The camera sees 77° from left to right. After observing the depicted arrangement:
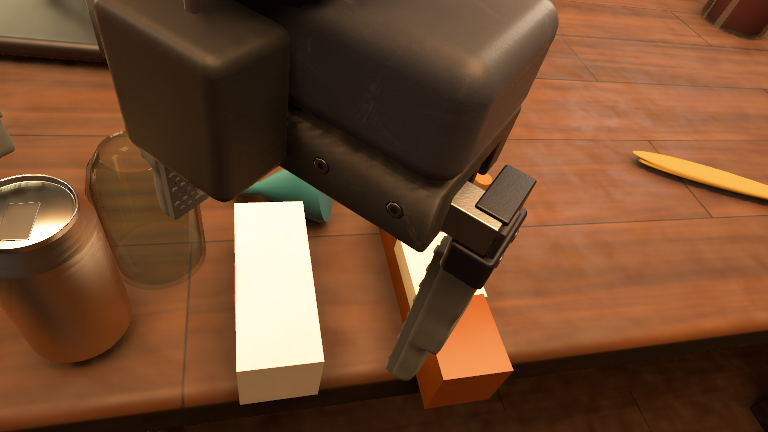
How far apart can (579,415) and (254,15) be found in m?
1.26

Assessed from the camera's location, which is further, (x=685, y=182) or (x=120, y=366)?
(x=685, y=182)

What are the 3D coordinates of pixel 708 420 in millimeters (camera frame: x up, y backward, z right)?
(-508, -1194, 806)

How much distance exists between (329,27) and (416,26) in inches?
0.64

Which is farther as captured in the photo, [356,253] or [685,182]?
[685,182]

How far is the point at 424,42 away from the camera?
0.273 feet

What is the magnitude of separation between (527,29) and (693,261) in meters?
0.48

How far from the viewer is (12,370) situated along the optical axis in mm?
298

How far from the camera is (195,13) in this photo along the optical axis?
89 millimetres

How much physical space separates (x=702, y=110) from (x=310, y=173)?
757 millimetres

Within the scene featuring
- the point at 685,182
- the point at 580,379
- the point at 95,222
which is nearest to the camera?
the point at 95,222

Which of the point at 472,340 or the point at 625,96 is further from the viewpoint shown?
the point at 625,96

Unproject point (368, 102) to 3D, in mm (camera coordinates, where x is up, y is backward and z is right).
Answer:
(22, -93, -3)

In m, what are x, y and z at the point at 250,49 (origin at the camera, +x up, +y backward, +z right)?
(0.030, -0.086, -0.024)

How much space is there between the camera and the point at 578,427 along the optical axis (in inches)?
44.13

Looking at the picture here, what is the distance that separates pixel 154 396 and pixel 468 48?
12.13 inches

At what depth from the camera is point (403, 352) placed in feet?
0.55

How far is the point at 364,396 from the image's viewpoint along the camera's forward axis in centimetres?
35.8

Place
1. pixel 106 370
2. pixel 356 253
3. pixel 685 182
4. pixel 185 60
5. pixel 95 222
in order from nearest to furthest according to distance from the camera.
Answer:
pixel 185 60, pixel 95 222, pixel 106 370, pixel 356 253, pixel 685 182

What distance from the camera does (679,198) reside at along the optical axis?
1.773 feet

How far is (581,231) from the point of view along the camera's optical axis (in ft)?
1.56

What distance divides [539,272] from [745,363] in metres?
1.30

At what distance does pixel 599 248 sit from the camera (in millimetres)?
464
